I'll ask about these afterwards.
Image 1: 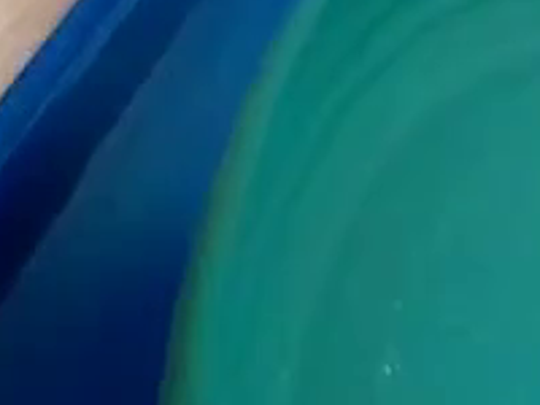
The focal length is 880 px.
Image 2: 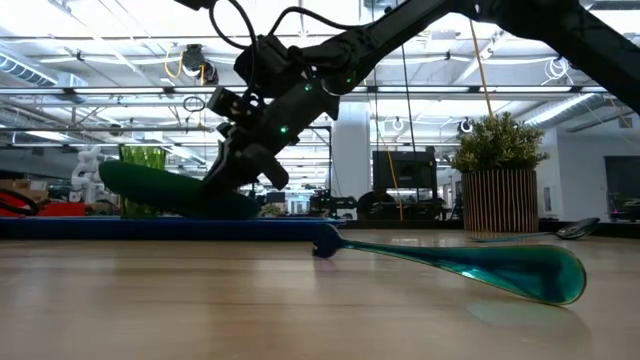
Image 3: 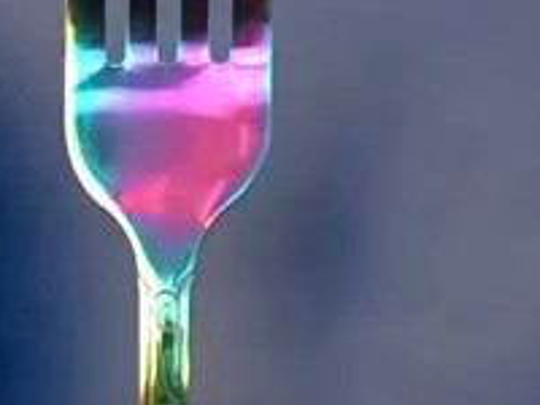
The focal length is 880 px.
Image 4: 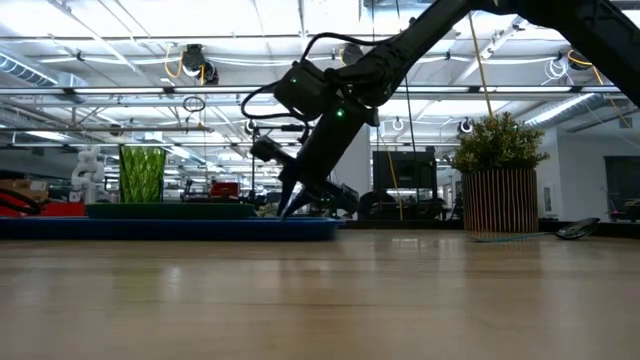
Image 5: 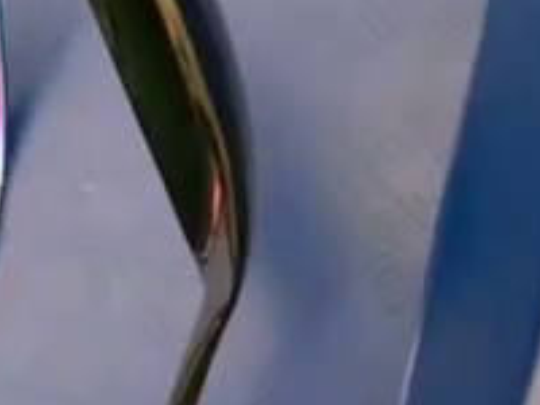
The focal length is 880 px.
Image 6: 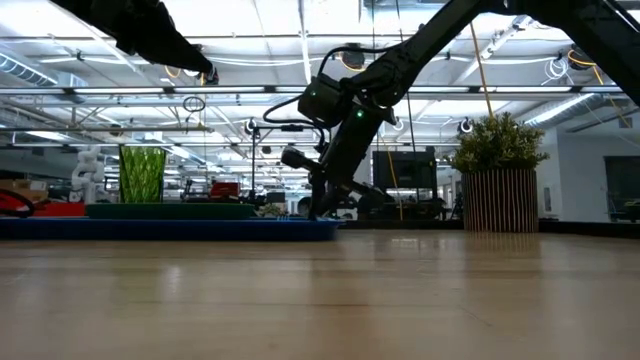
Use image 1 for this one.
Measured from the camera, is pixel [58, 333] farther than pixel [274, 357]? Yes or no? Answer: yes
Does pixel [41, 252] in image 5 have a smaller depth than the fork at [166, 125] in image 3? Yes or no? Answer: no
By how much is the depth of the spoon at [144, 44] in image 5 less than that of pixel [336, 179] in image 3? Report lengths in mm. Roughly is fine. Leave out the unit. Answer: 47
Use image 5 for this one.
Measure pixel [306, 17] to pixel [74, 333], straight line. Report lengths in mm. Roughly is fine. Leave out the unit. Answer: 56
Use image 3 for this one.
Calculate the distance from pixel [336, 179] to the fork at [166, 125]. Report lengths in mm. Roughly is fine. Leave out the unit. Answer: 40
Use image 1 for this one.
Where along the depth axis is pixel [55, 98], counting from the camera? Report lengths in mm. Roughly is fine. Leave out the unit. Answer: 176
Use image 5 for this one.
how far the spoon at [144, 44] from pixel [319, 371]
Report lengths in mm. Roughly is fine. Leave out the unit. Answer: 53
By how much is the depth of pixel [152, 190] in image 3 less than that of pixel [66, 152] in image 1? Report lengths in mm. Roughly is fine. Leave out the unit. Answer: 71
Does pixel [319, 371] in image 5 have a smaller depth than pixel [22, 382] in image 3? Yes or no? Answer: yes
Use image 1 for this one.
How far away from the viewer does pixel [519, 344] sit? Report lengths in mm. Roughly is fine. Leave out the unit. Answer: 156
